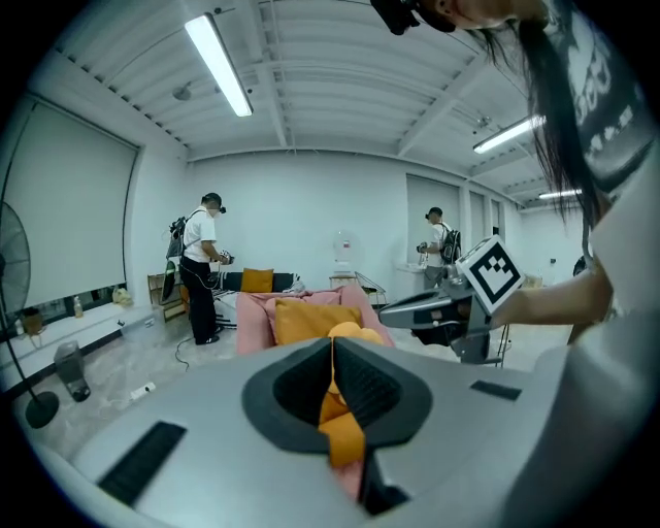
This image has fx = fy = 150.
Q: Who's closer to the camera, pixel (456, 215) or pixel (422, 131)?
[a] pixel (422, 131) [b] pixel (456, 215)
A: [a] pixel (422, 131)
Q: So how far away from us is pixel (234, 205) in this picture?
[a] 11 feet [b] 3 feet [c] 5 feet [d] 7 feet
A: [d] 7 feet
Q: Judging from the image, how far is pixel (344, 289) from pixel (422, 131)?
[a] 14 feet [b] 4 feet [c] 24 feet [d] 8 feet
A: [d] 8 feet
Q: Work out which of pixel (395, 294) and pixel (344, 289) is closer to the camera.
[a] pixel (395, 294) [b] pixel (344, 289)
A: [b] pixel (344, 289)
